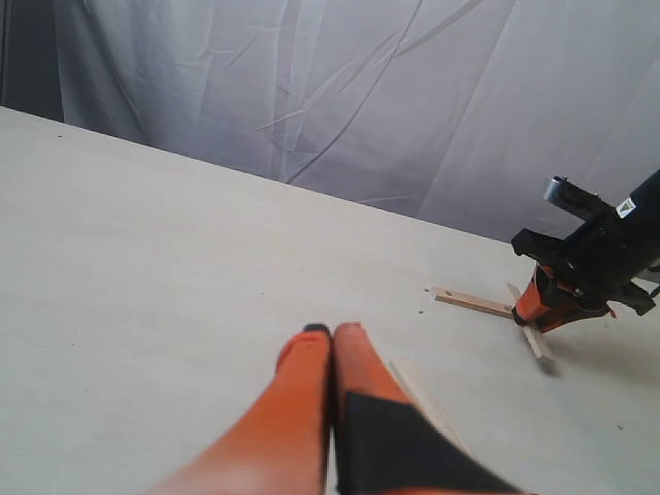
Prompt: In three-dimensional space, how far apart are the spot at pixel (275, 452) and the plain stick at (423, 396)? A rough figure will do.
Response: Approx. 15 inches.

Prompt: In three-dimensional space, how far apart are the spot at pixel (401, 310) and the spot at pixel (123, 309)? A rough figure will do.
Response: Approx. 11 inches.

Prompt: In three-dimensional space, how far apart are the spot at pixel (421, 139) and the spot at pixel (305, 264)? A rough figure will do.
Response: Approx. 15 inches.

Prompt: In three-dimensional space, how far apart are the spot at pixel (609, 258) and the spot at pixel (187, 248)? A rough figure will do.
Response: Approx. 15 inches.

Prompt: When you look at this picture and think about how far things are from the camera, which would you say is nearer, the plain stick at (423, 396) or the spot at pixel (275, 452)?
Response: The spot at pixel (275, 452).

Prompt: Work out how far the spot at pixel (401, 310) is from the camera's viewpoint. A rough figure will do.
Response: Approx. 21 inches.

Prompt: What's the depth of the spot at pixel (421, 139) in this frame? A rough figure will do.
Response: Approx. 33 inches.

Prompt: From where the camera is, is the spot at pixel (305, 264) the more distant one compared to the spot at pixel (609, 258)?
Response: Yep.

